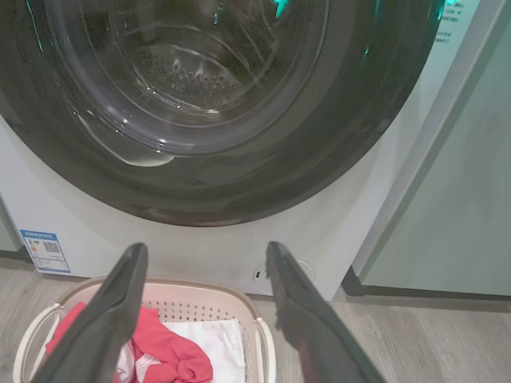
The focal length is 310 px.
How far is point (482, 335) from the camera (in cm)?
61.0
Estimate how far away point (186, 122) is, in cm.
42.2
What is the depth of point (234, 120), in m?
0.406
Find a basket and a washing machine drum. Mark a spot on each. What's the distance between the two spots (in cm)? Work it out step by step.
Basket: pixel (186, 301), depth ≈ 49.6 cm
Washing machine drum: pixel (200, 106), depth ≈ 40.7 cm
Offset in the image plane ≈ 28.3 cm
Depth offset = 49.6 - 40.7 = 8.9 cm
Straight-line distance = √(offset in the image plane² + depth offset²) = √(28.3² + 8.9²) = 29.7 cm
